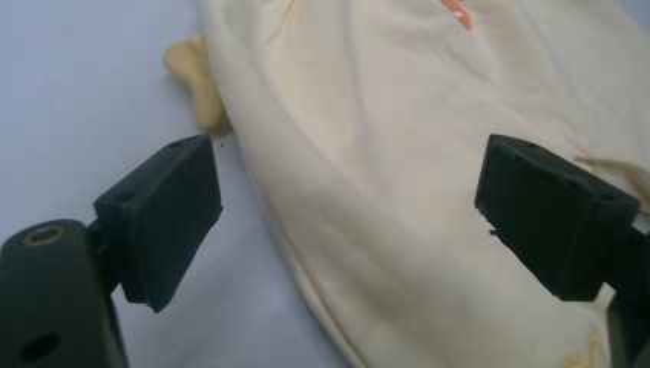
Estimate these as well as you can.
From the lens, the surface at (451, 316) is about 0.123m away.
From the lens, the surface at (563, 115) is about 0.180m away.
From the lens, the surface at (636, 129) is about 0.191m away.
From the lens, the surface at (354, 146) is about 0.160m away.
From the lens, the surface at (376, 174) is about 0.156m away.
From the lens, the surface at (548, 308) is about 0.134m away.
